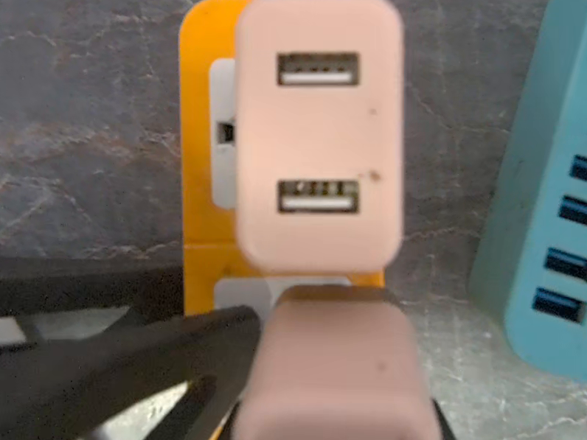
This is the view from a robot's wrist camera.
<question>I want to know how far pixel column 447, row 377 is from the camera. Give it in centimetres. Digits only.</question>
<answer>15.6</answer>
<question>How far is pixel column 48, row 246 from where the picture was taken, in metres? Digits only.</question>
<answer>0.161</answer>
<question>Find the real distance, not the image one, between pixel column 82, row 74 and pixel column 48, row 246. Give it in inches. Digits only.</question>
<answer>2.0</answer>
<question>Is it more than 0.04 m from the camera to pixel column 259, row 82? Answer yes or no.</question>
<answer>Yes.</answer>
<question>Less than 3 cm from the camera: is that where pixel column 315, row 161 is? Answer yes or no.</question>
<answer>No.</answer>
